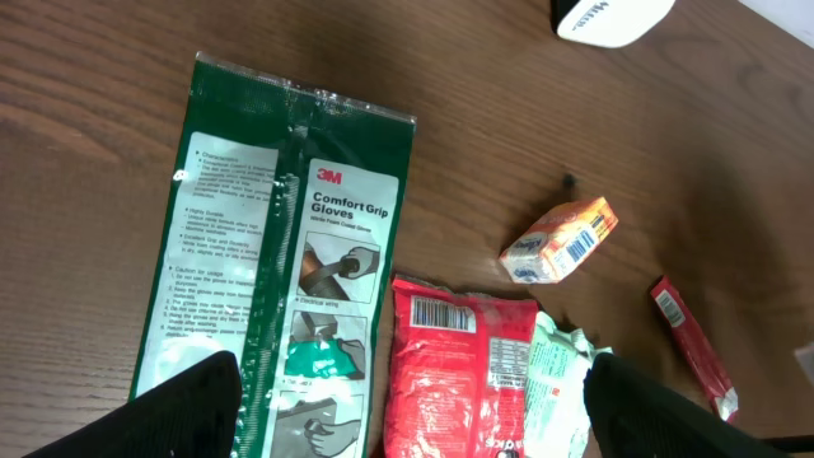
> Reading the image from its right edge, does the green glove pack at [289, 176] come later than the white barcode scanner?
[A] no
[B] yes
[B]
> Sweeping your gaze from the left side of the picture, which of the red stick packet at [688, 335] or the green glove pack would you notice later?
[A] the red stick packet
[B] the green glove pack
[A]
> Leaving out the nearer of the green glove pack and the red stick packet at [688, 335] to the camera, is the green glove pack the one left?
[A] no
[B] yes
[A]
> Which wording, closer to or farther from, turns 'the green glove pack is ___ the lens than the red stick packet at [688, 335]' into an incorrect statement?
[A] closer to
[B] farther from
[B]
